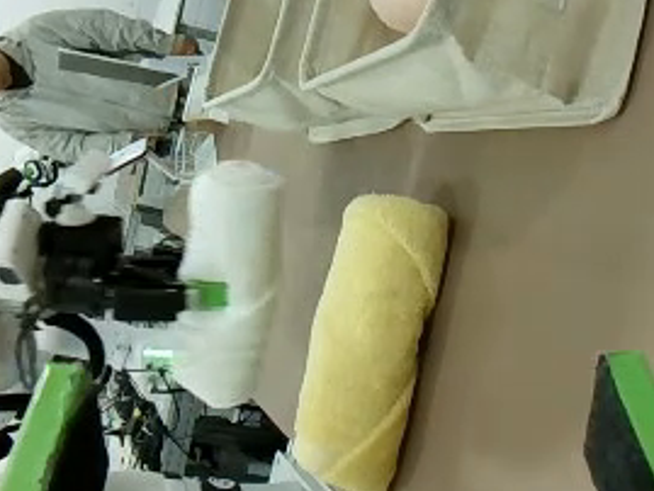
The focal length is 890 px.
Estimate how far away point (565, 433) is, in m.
0.46
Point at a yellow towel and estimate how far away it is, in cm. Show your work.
Pixel: (387, 268)
Edge pixels: (333, 484), (401, 198)
Span in pixels = sqrt((401 - 333)**2 + (484 - 198)**2) = 294 px
True span ~ 21.1 cm
Distance from the camera = focal length * true span / span in pixels = 890 * 21.1 / 294 = 63.9 cm
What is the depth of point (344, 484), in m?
0.60
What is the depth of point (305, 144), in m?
1.05
